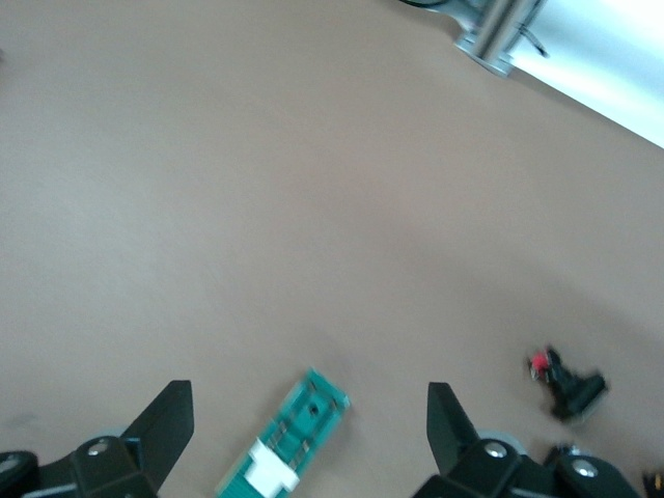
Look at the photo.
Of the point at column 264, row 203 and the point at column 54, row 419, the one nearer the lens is the point at column 54, row 419.
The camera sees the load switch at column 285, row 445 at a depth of 302 millimetres.
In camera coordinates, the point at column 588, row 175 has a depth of 514 millimetres.
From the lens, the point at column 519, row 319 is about 417 millimetres away.
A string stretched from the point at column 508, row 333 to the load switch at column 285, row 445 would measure 248 millimetres.
